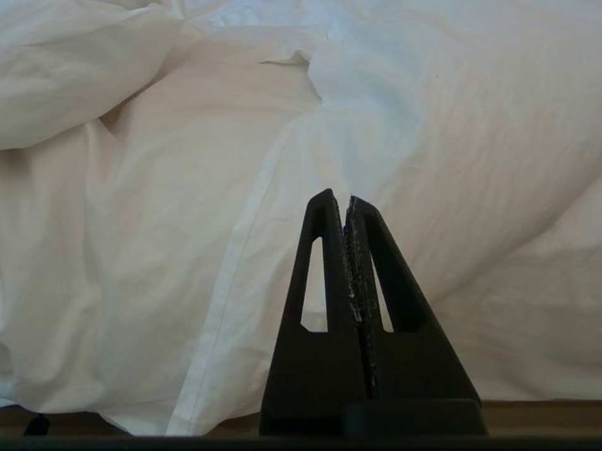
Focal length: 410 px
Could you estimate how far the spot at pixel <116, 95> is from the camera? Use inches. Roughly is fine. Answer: 14 inches
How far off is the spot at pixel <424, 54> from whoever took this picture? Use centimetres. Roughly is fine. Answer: 33 centimetres
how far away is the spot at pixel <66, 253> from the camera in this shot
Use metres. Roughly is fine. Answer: 0.31 metres
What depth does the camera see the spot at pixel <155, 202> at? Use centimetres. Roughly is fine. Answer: 31 centimetres
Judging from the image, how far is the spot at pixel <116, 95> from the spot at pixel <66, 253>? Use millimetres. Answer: 145 millimetres
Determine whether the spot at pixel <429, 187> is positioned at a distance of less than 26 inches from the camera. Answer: yes
